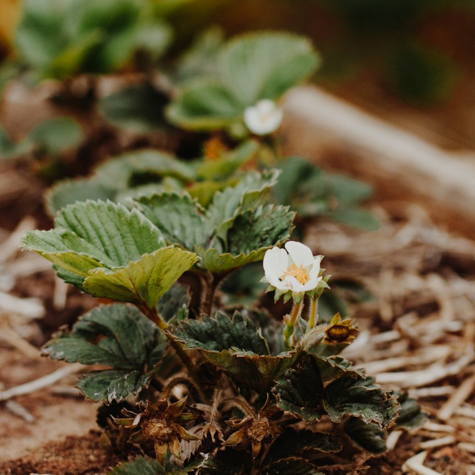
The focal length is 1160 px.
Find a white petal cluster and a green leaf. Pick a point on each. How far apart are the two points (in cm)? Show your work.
White petal cluster: at (292, 268), depth ≈ 48.5 cm
Green leaf: at (111, 252), depth ≈ 49.6 cm
Difference across the image ≈ 7.7 cm
Depth difference = 49.6 - 48.5 = 1.1 cm
Distance = √(difference across the image² + depth difference²) = √(7.7² + 1.1²) = 7.8 cm
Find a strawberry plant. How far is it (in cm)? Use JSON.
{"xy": [212, 347], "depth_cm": 49.4}
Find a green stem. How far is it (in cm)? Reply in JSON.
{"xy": [173, 343], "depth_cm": 50.2}
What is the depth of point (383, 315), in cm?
67.5
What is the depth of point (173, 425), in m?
0.497
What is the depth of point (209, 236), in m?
0.525
